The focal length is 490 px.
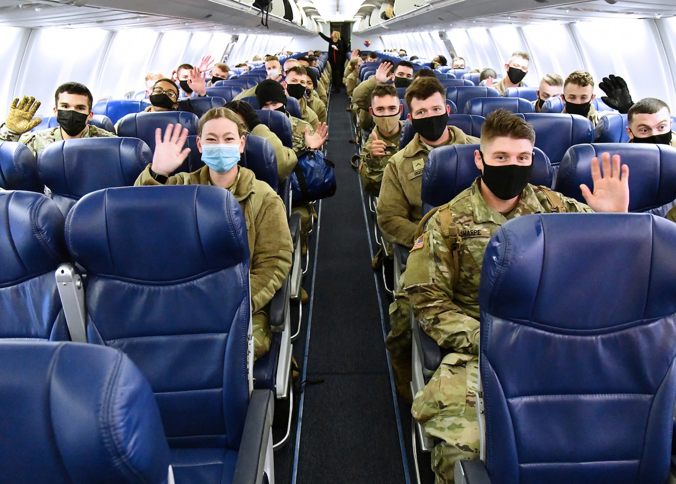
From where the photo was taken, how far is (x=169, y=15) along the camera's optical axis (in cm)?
532

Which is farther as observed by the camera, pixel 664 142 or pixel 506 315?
pixel 664 142

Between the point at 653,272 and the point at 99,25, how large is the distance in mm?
6724

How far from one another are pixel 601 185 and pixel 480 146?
627mm

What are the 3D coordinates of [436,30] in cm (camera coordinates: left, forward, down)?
(-275, 1349, -589)

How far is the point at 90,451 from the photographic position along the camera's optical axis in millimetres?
796

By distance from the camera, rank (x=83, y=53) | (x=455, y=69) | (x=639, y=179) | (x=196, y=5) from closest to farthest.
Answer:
(x=639, y=179), (x=196, y=5), (x=83, y=53), (x=455, y=69)

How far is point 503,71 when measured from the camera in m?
13.0

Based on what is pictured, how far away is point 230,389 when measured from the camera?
181cm

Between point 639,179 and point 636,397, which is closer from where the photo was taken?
point 636,397

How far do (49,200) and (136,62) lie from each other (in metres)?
10.2

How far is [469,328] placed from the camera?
1969mm

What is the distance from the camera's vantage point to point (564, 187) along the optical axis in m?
2.63

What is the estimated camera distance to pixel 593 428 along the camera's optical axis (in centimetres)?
152

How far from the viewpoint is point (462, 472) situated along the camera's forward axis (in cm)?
147

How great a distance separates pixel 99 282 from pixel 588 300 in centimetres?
169

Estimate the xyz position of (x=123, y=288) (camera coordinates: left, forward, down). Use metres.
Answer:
(0.81, 1.83, 0.18)

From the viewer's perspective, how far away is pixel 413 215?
339cm

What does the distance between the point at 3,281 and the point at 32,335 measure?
225 mm

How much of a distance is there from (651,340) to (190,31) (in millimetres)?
10694

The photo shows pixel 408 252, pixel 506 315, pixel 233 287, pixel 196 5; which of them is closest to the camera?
pixel 506 315

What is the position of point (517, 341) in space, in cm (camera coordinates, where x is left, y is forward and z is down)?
(-55, 149, 30)
